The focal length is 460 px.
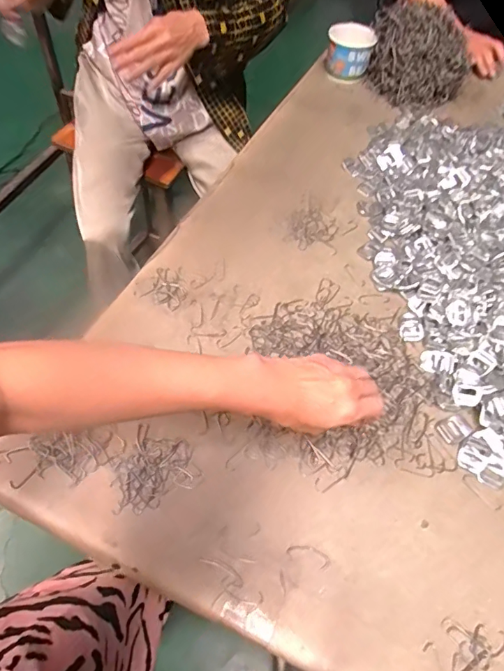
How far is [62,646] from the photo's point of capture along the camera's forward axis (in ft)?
1.448

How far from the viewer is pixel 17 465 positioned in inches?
18.25

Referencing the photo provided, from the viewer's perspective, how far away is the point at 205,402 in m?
0.374

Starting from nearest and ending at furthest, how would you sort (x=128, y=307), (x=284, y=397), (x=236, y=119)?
(x=284, y=397)
(x=128, y=307)
(x=236, y=119)

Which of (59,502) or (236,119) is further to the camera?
(236,119)

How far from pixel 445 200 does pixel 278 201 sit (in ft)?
0.822

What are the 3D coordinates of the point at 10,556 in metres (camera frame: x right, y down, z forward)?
(-0.586, 0.539, 1.123)

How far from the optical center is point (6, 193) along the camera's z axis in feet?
4.489

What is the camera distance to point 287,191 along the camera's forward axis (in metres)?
0.737

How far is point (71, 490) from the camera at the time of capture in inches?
17.95

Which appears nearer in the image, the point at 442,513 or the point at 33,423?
the point at 33,423

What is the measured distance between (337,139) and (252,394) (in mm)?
628

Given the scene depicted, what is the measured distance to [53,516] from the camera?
44.3cm

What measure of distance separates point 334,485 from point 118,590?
296 mm

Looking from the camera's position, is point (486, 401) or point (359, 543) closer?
point (359, 543)

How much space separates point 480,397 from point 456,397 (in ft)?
0.085

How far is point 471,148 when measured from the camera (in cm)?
81.0

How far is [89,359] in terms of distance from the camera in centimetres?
34.4

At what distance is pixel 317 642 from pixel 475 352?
0.363m

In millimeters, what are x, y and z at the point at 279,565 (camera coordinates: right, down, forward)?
(26, 215, 433)

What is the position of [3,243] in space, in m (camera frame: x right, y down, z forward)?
(-0.833, -0.308, 1.550)

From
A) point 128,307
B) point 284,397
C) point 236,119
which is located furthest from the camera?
point 236,119

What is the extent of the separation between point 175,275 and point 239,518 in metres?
0.323
